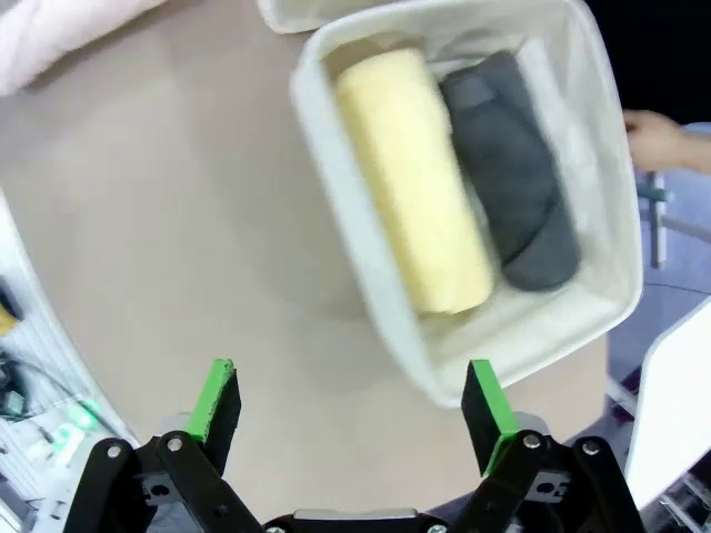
What's the spatial distance between point (x=404, y=472) and the pale yellow roll located at (x=413, y=183), in centimeters?
=> 36 cm
Seen from the camera, which is farther off, the pale yellow roll located at (x=413, y=183) or point (x=404, y=472)?
=> point (x=404, y=472)
Which of point (x=434, y=203) and point (x=320, y=255) is the camera farther from?
=> point (x=320, y=255)
What depth does the camera see point (x=241, y=358) at, in centimeters?
=> 37 cm
